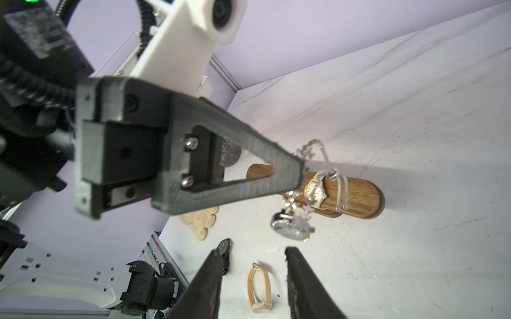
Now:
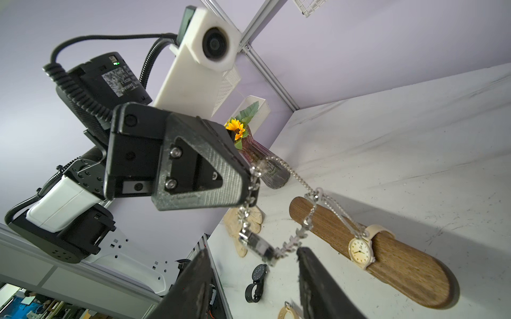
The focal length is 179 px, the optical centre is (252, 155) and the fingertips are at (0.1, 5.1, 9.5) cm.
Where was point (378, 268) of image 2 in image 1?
[329, 202]
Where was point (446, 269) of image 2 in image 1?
[376, 186]
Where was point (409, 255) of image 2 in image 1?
[351, 183]
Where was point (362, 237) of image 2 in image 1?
[314, 180]
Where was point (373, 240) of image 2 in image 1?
[323, 181]
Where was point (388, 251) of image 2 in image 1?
[335, 186]
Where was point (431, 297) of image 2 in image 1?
[368, 209]
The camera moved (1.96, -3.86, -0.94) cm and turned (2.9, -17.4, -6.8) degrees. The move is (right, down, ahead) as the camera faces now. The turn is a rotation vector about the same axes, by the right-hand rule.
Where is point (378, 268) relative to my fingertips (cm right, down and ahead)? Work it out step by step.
Match in image 1: (329, 202)
Lens distortion: small, but non-square pixels can throw off triangulation
Estimated depth ≈ 22.6 cm
Right of the camera ≈ 16.0 cm
Down from the camera ≈ 13.3 cm
From the fingertips = (right, down, depth) - fingertips = (16.0, 13.3, 22.6) - (0.1, 5.1, 9.5) = (15.9, 8.2, 13.1) cm
Between the fingers? no
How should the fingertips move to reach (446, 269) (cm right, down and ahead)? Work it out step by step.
Match in image 1: (376, 186)
Lens distortion: small, but non-square pixels can throw off triangulation
Estimated depth ≈ 18.3 cm
Right of the camera ≈ 19.9 cm
Down from the camera ≈ 10.9 cm
From the fingertips = (right, down, depth) - fingertips = (19.9, 10.9, 18.3) - (0.1, 5.1, 9.5) = (19.8, 5.8, 8.8) cm
Between the fingers? no
